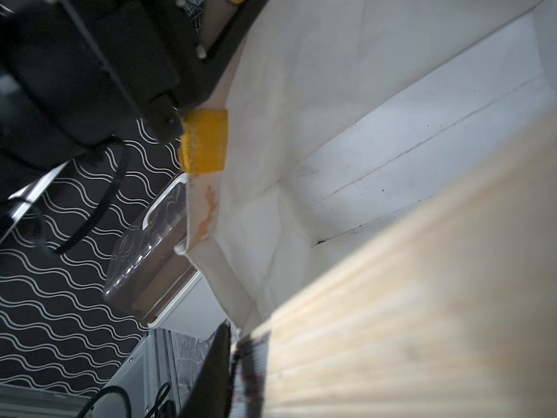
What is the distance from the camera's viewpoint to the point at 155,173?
476 millimetres

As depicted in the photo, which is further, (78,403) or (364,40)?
(78,403)

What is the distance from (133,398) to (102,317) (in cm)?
18.5

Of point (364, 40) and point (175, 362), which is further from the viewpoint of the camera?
point (175, 362)

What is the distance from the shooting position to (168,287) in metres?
0.375

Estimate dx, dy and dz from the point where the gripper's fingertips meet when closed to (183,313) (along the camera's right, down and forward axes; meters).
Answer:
(-0.159, 0.124, 0.306)

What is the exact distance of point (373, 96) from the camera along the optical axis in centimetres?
23.2

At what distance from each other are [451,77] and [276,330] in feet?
0.788

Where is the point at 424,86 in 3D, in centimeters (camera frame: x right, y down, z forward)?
(12.6, -10.0, 22.1)

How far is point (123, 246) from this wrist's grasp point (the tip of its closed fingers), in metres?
0.432

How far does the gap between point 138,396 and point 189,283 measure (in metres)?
0.340

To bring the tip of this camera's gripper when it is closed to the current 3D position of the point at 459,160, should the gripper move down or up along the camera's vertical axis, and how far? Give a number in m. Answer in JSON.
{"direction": "up", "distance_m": 0.094}

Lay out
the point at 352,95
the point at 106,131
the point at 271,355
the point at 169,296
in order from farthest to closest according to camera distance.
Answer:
the point at 169,296, the point at 352,95, the point at 106,131, the point at 271,355

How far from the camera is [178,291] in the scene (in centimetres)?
38.2

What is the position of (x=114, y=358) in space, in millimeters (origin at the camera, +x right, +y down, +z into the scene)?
(-422, 358, 555)

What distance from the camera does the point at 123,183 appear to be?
1.472ft

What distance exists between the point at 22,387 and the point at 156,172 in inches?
21.46

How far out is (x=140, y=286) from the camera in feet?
1.157

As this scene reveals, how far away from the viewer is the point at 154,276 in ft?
1.179

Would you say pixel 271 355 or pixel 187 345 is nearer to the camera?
pixel 271 355

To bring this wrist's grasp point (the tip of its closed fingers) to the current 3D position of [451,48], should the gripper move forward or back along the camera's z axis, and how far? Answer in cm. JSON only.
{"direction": "forward", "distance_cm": 10.3}

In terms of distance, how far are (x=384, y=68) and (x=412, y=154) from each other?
90 millimetres

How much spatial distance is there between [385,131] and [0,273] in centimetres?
67.4

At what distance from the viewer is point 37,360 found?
1.517 feet

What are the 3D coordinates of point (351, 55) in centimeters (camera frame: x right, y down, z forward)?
(5.6, -11.4, 19.2)

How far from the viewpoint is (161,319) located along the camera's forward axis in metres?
0.380

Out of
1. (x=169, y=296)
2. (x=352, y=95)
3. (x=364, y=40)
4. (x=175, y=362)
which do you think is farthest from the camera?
(x=175, y=362)
